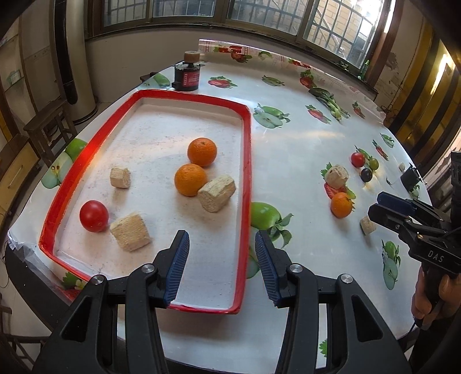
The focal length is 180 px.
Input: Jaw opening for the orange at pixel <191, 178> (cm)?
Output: Around 3.0 cm.
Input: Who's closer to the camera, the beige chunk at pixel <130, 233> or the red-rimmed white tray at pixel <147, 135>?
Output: The beige chunk.
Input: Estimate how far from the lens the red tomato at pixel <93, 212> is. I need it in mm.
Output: Around 135 mm.
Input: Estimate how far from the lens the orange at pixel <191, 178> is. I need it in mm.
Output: Around 176 mm.
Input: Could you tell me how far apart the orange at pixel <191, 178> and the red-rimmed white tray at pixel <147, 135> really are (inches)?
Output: Around 4.7 in.
